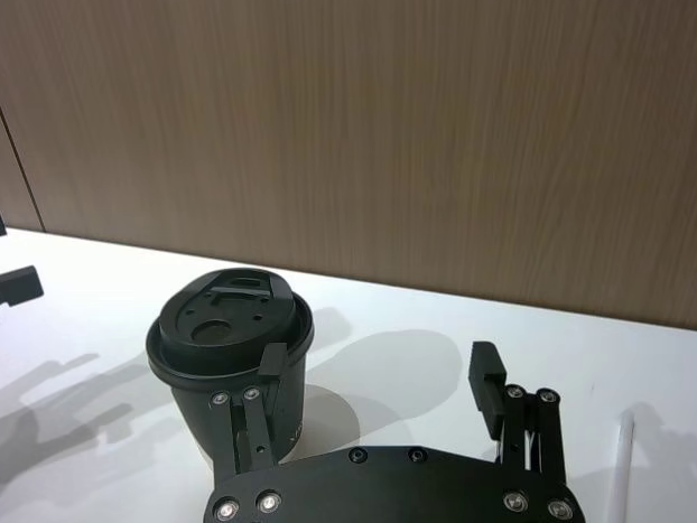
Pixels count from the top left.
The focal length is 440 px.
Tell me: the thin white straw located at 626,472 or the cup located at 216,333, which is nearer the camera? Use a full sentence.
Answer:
Checking the thin white straw located at 626,472 against the cup located at 216,333, the one with less depth is the cup.
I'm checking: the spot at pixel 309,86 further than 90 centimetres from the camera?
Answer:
no
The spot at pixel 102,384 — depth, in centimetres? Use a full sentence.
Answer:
In this image, the depth of the spot at pixel 102,384 is roughly 33.9 centimetres.
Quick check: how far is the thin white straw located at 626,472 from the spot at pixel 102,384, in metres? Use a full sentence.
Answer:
The straight-line distance between the thin white straw located at 626,472 and the spot at pixel 102,384 is 0.368 metres.
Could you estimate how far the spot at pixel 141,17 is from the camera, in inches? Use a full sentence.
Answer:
The spot at pixel 141,17 sits 16.5 inches from the camera.
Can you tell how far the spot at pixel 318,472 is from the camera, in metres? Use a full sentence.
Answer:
Measured from the camera, the spot at pixel 318,472 is 0.110 metres away.
